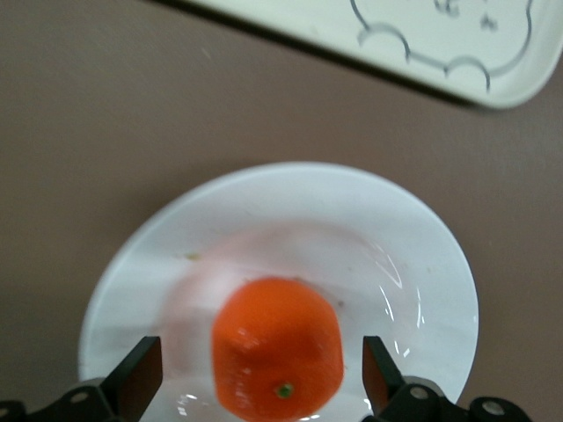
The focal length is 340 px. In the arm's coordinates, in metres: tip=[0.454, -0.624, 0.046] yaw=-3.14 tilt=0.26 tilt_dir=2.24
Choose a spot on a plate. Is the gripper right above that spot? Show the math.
Plate: at (352, 229)
Where the gripper would land: (262, 343)
Gap right in the picture ≈ 0.055 m
Gap up in the picture ≈ 0.043 m
Picture right, in the arm's axes = (cos(yaw), sin(yaw)) = (cos(-3.14), sin(-3.14)) = (-1.000, -0.002)
Picture up, in the arm's axes = (-sin(yaw), cos(yaw)) = (0.002, -1.000)
Move = gap right * picture right + gap up * picture up = 0.055 * (-1.000, -0.002) + 0.043 * (0.002, -1.000) = (-0.055, -0.043) m
Target = tip + move = (0.454, -0.624) + (-0.055, -0.043) = (0.399, -0.667) m
Length of the move = sqrt((-0.055)^2 + (-0.043)^2) = 0.070 m
Lined up (within 0.02 m)? 0.070 >= 0.02, so no
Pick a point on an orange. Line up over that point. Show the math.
Orange: at (277, 347)
Where the gripper would land: (262, 343)
Gap right in the picture ≈ 0.006 m
Gap up in the picture ≈ 0.001 m
Picture right, in the arm's axes = (cos(yaw), sin(yaw)) = (cos(-3.14), sin(-3.14)) = (-1.000, -0.002)
Picture up, in the arm's axes = (-sin(yaw), cos(yaw)) = (0.002, -1.000)
Move = gap right * picture right + gap up * picture up = 0.006 * (-1.000, -0.002) + 0.001 * (0.002, -1.000) = (-0.006, -0.001) m
Target = tip + move = (0.454, -0.624) + (-0.006, -0.001) = (0.448, -0.625) m
Length of the move = sqrt((-0.006)^2 + (-0.001)^2) = 0.006 m
Lined up before the move (within 0.02 m)? 0.006 < 0.02, so yes
